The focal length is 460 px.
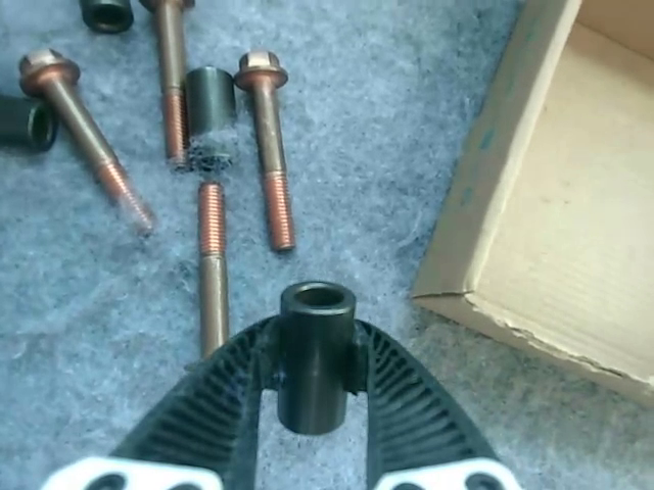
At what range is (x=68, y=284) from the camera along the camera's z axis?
164 millimetres

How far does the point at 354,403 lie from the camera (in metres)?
0.17

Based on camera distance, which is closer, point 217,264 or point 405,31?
point 217,264

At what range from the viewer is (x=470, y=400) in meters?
0.18

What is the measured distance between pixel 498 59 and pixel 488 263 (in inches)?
3.65

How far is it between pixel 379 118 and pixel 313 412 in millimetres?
124

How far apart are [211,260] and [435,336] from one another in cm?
9.1

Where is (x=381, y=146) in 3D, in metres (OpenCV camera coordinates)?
(0.018, -0.041, 0.191)

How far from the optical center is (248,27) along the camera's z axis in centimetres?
19.0

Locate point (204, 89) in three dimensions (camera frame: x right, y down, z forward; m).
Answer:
(-0.048, -0.056, 0.167)

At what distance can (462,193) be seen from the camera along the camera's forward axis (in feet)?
0.56

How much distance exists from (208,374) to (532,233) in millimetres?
148

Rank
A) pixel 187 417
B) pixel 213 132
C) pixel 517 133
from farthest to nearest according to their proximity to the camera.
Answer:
pixel 213 132, pixel 517 133, pixel 187 417

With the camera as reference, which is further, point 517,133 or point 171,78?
point 171,78

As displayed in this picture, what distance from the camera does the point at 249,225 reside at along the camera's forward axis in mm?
177

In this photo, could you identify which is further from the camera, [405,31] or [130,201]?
[405,31]

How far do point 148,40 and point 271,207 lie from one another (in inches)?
3.28

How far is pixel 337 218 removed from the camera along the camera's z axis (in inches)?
7.20

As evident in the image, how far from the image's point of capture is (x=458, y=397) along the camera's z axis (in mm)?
179

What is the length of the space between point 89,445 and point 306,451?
2.91 inches

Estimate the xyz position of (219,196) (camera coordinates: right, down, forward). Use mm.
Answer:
(-45, -18, 173)

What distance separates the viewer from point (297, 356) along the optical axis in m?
0.12

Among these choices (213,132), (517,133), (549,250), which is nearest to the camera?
(517,133)
